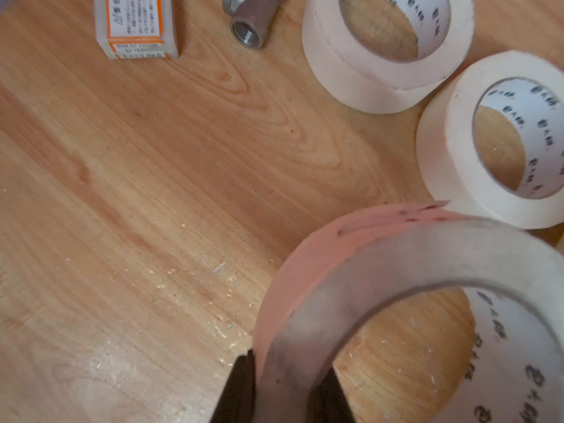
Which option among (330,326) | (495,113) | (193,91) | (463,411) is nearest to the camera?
(330,326)

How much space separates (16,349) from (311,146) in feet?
0.732

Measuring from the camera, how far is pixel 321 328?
67 millimetres

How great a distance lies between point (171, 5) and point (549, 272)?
23.6 centimetres

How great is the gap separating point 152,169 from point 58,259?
78mm

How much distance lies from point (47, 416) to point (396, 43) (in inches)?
13.43

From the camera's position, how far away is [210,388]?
0.590ft

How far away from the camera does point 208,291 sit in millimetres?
187

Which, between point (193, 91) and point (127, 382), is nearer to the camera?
point (127, 382)

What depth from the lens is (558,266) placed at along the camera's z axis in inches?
2.85

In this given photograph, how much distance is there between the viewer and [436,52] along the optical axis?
19.2 centimetres

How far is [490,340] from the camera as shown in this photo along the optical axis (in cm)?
10.0

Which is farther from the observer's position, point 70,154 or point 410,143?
point 410,143

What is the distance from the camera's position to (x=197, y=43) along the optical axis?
20.6 cm

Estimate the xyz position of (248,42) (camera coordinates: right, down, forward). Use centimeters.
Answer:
(-2.5, -11.6, 20.7)

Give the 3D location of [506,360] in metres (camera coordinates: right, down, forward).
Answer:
(0.075, 0.047, 0.094)

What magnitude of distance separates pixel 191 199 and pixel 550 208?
0.241 metres

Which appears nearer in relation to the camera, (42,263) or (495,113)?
(42,263)

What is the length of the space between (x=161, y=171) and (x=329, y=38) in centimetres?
13.8

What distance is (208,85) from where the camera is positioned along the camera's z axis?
20.3 cm

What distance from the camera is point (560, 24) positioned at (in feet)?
0.836

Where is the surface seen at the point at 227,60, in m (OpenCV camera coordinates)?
(-0.040, -0.104, 0.207)

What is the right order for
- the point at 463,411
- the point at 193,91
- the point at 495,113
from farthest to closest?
the point at 495,113, the point at 193,91, the point at 463,411
